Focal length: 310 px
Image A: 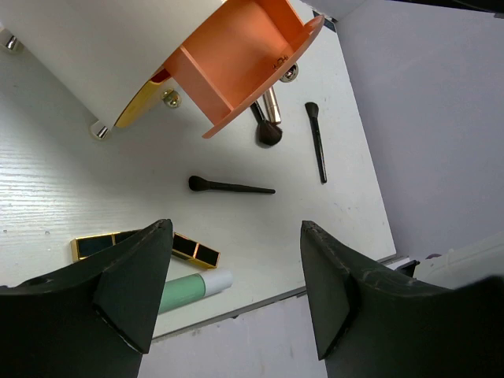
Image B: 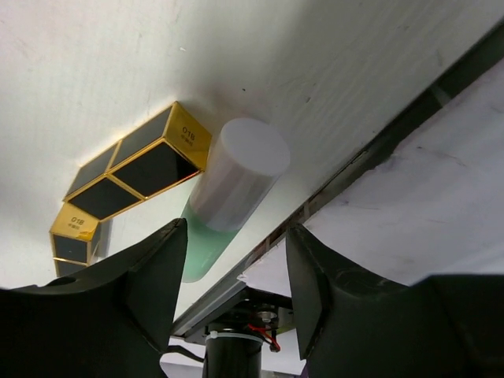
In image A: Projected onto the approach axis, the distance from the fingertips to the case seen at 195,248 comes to 0.11 m.
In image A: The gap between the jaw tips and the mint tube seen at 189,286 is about 0.25 m.
